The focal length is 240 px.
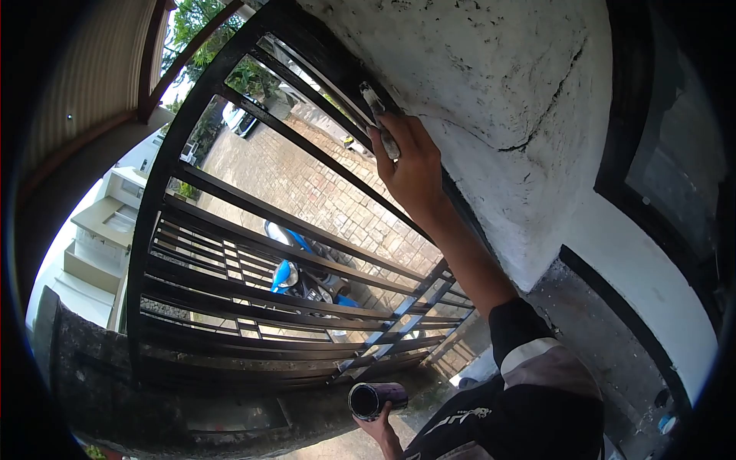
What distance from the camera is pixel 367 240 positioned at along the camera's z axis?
275.6cm

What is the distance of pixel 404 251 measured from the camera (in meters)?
2.446

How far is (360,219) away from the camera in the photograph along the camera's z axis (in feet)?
9.609

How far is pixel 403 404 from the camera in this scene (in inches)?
19.63

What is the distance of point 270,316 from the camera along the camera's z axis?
1.894 meters

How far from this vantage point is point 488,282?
12.49 inches

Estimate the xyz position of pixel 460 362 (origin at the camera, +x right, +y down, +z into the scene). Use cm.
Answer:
(74.8, 109.9, 173.2)

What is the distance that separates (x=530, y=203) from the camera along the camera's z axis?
35.8 cm

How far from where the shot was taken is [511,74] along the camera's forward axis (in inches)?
6.04

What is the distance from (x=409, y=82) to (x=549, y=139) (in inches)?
8.79

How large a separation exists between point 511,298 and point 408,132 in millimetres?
289

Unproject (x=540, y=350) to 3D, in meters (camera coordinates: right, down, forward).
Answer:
(0.194, 0.134, 0.199)

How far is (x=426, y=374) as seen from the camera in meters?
1.805

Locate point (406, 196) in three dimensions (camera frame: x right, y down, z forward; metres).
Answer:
(0.038, -0.046, 0.275)
